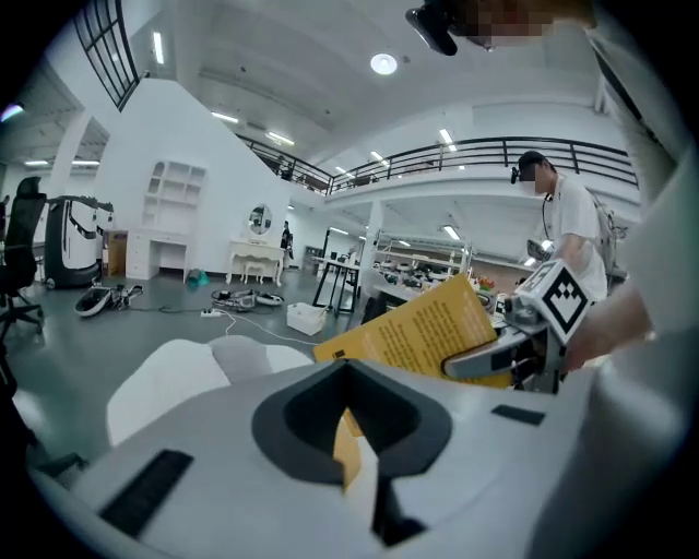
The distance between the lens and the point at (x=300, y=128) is 513 cm.
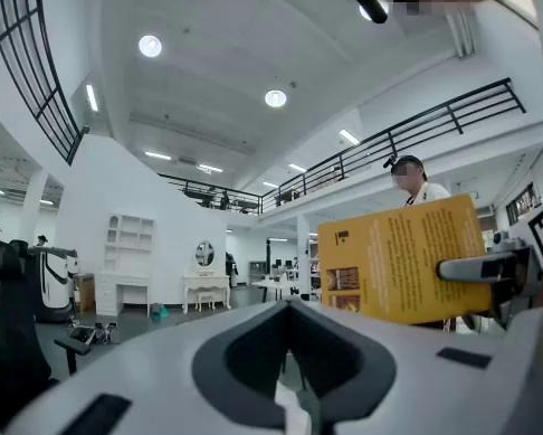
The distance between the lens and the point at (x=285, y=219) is 505 cm.
